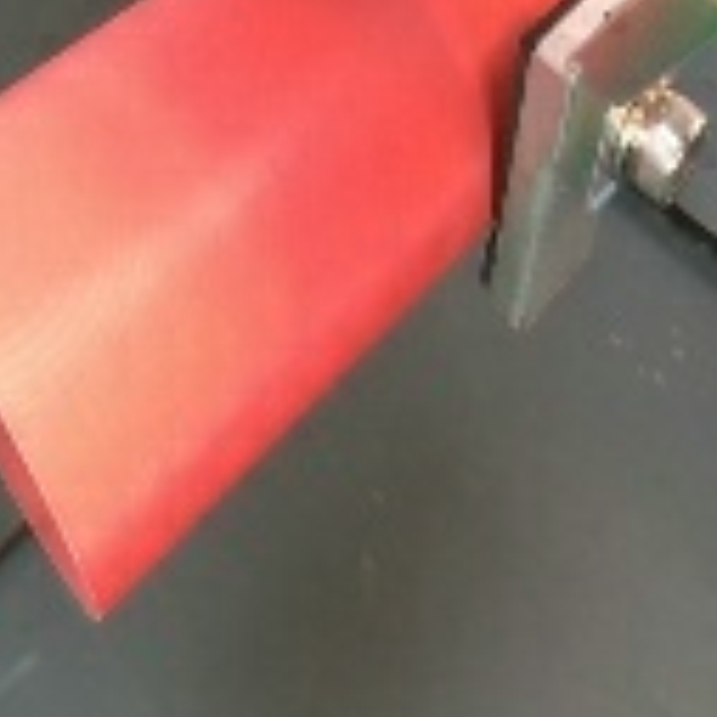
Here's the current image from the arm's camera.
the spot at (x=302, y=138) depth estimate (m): 0.117
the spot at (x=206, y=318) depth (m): 0.109
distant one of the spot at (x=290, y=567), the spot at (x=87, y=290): spot at (x=290, y=567)
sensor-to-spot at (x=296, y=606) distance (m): 0.300
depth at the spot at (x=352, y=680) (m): 0.291
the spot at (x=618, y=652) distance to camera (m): 0.297
